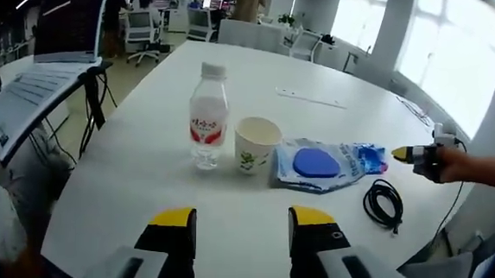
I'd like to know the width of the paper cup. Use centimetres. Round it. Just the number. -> 6
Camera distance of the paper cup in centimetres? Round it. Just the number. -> 28
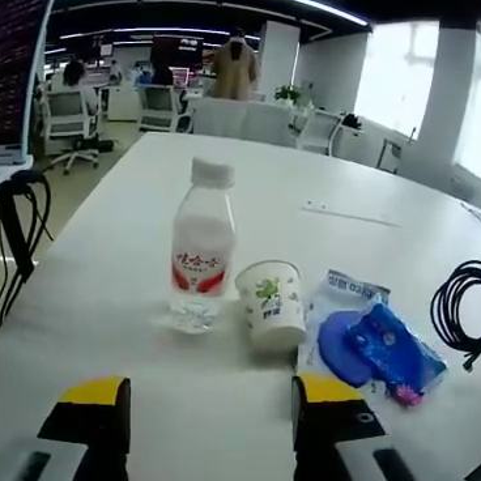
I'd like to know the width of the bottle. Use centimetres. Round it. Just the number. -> 5
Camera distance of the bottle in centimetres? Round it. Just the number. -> 21
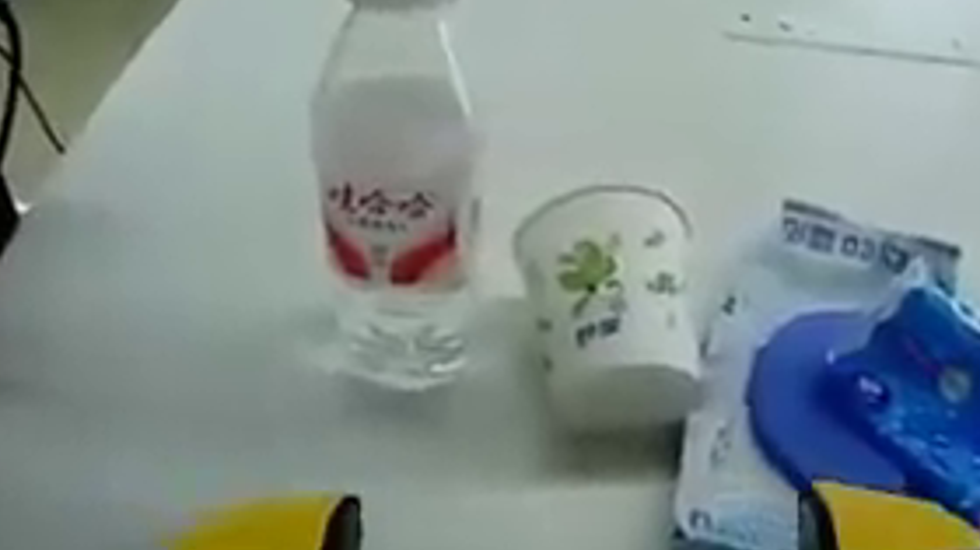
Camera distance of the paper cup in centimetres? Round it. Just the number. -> 27
